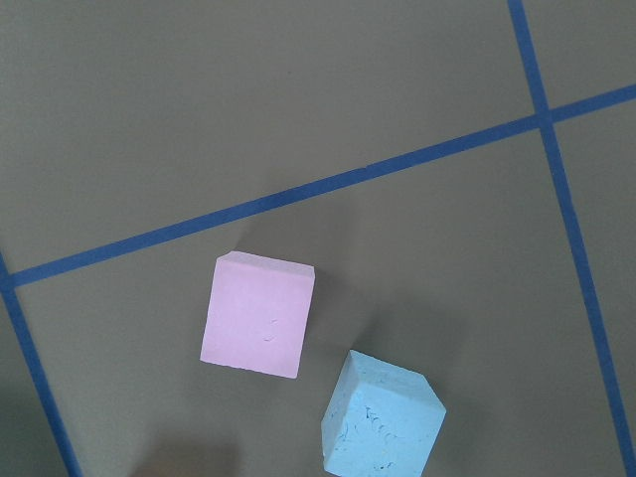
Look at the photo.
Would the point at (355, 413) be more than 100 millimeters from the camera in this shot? Yes.
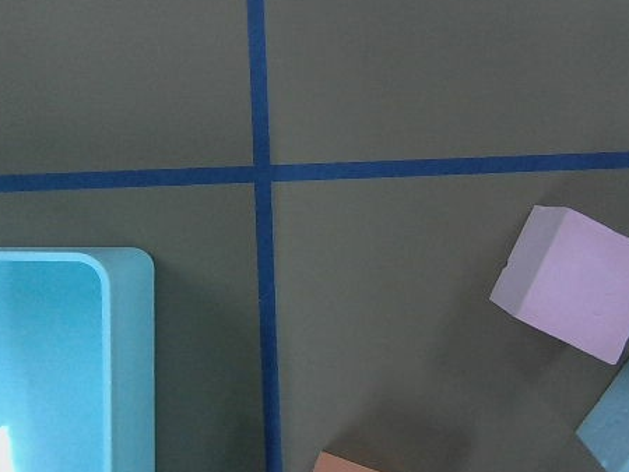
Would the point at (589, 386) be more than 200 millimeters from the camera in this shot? Yes.
